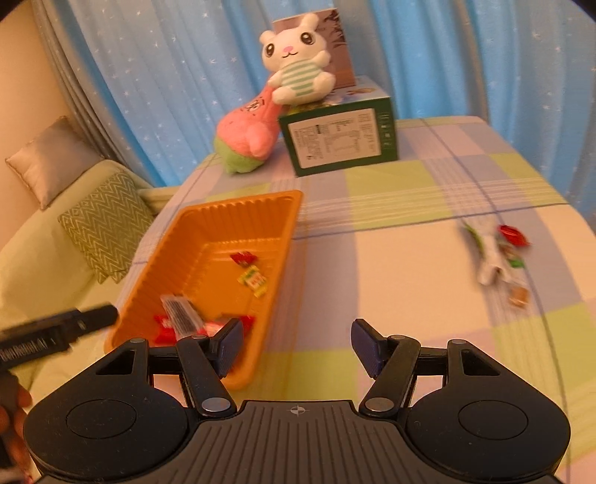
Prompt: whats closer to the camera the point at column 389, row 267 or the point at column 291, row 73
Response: point at column 389, row 267

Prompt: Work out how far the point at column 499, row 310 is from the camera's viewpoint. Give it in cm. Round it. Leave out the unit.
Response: 24

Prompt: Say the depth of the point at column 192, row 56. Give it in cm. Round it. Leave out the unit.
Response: 72

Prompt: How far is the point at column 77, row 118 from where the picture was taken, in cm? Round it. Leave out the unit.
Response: 105

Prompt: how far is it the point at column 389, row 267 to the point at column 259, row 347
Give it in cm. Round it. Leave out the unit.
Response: 19

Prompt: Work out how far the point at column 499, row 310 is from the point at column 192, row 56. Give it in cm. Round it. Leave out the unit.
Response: 106

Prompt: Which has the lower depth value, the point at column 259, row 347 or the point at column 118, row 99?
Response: point at column 259, row 347

